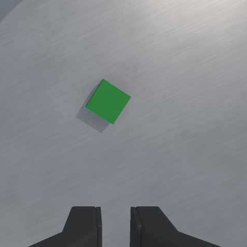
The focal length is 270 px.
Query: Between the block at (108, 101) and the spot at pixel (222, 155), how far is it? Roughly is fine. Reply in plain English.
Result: The estimated distance from the block at (108, 101) to the spot at pixel (222, 155) is 20 centimeters.
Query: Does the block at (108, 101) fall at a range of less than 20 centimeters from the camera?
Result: no
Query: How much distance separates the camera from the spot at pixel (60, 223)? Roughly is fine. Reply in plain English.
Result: The z-distance from the camera to the spot at pixel (60, 223) is 42 centimeters.
